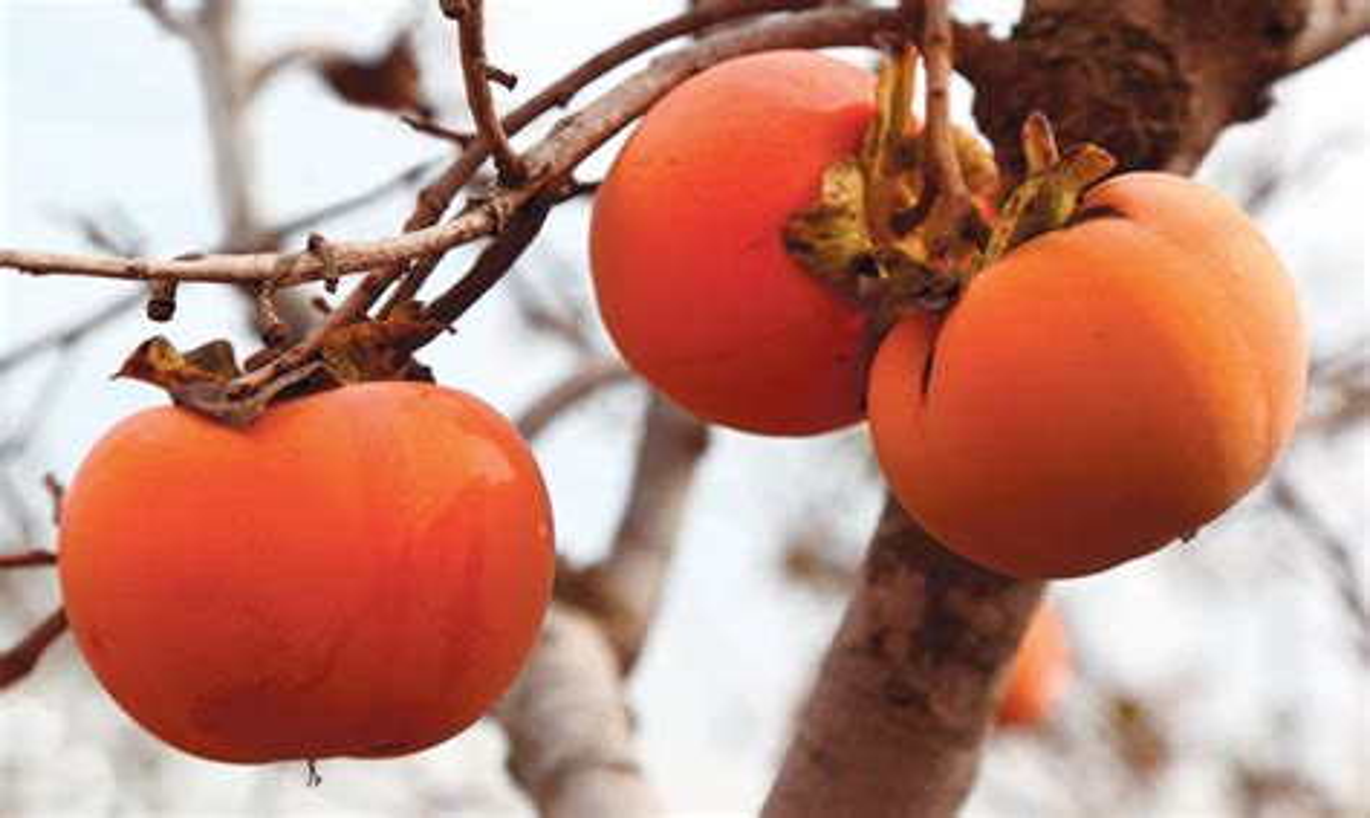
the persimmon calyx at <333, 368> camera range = 51 cm
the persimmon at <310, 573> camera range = 48 cm
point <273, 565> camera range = 48 cm
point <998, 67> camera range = 59 cm
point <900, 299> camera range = 51 cm
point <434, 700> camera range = 49 cm
